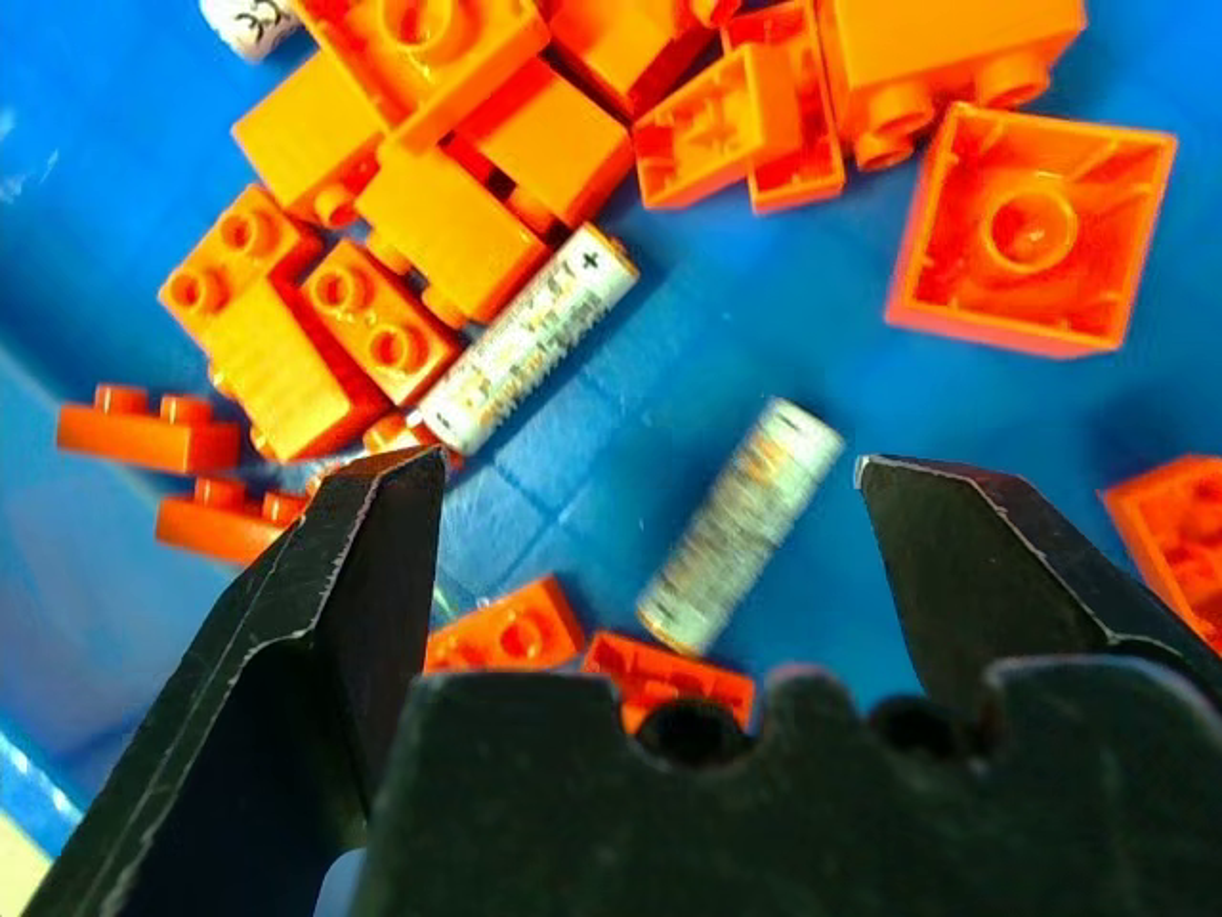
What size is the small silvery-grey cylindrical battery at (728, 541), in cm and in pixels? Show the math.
Real span ≈ 4.8 cm
Opposite edges: (662, 640), (813, 415)
Span in pixels = √((813 - 662)² + (640 - 415)²) = 271 px
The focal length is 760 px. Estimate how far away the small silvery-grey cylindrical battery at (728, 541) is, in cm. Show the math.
Distance = focal length · real span / span in pixels = 760 · 4.8 / 271 = 13.5 cm
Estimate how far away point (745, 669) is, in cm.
13.9
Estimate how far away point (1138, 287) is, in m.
0.124
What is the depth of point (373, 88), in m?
0.124
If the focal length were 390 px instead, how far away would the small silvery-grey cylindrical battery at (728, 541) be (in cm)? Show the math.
Distance = focal length · real span / span in pixels = 390 · 4.8 / 271 = 6.9 cm
